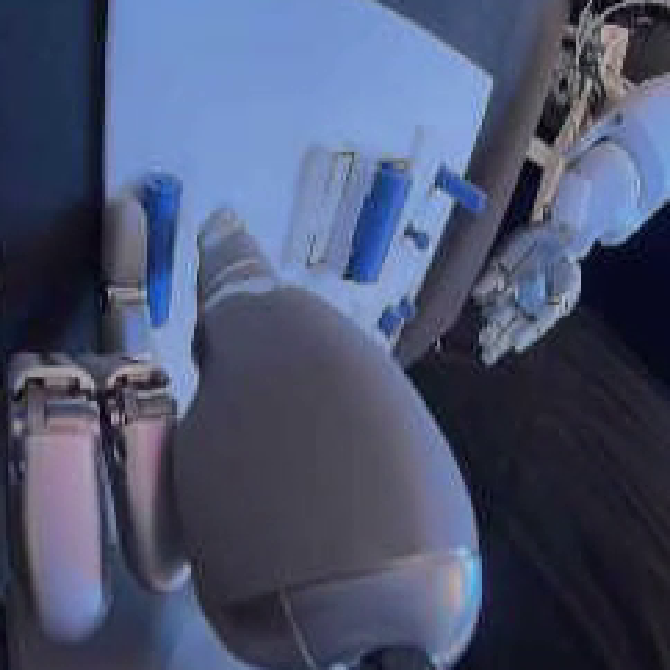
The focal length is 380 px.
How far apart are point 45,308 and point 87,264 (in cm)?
2.2

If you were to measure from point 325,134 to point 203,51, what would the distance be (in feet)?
0.29

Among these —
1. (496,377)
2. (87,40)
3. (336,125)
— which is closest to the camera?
(87,40)

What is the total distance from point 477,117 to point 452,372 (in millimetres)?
1179

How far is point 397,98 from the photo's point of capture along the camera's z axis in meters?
0.23

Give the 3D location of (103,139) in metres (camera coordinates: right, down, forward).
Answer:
(-0.074, -0.054, 0.103)

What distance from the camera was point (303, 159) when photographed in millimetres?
188

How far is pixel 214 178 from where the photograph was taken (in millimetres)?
149

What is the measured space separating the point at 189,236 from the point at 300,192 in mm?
71

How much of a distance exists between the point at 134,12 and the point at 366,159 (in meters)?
0.15

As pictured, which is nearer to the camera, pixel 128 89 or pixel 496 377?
pixel 128 89

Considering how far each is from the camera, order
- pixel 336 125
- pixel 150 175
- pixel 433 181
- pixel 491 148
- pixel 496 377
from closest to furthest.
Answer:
pixel 150 175
pixel 336 125
pixel 433 181
pixel 491 148
pixel 496 377

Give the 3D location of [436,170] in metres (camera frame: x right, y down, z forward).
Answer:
(0.097, -0.116, 0.339)

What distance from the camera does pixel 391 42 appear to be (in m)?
0.20

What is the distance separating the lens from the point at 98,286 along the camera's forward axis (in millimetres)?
127

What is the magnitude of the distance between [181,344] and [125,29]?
124 mm

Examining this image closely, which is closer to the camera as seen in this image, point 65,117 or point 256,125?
point 65,117

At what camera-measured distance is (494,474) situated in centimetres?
121.7

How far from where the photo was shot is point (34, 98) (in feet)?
0.26

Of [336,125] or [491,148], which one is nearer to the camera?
[336,125]

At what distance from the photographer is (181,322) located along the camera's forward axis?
173 mm

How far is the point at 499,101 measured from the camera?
1.401 feet

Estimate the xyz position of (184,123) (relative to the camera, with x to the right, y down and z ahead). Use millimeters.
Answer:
(-53, -64, 124)
